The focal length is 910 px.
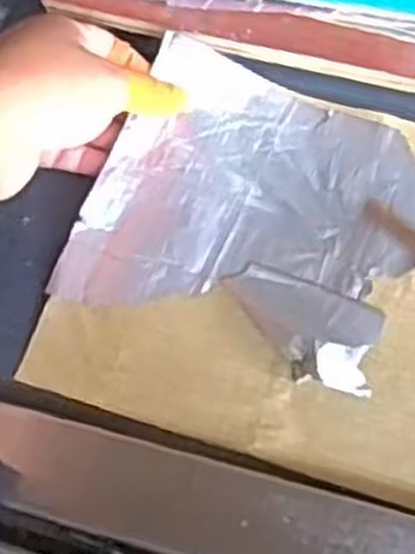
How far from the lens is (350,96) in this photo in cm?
47.0

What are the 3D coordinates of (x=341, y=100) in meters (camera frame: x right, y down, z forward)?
(0.070, -0.093, 0.473)

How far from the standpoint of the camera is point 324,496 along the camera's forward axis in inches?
14.66

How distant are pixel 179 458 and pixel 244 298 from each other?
0.080m

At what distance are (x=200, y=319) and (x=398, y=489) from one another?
0.118 metres

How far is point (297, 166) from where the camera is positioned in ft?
1.497

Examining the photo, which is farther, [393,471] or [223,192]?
[223,192]

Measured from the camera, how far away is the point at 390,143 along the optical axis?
45.7 centimetres

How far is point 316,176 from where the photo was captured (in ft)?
1.487

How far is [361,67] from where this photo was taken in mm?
455

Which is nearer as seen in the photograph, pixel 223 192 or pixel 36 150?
pixel 36 150

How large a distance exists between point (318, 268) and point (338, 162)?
60 mm

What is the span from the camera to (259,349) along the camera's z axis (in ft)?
1.368

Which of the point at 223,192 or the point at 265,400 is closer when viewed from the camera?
the point at 265,400

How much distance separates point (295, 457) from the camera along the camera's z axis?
1.299ft

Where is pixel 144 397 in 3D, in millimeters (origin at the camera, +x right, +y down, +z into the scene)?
(-27, 53, 416)

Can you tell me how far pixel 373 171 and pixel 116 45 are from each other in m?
0.142

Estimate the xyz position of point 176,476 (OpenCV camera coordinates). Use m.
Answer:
(-0.013, 0.083, 0.392)

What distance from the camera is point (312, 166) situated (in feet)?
1.496

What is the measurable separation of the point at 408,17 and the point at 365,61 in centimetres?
3.3

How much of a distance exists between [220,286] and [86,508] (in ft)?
0.377
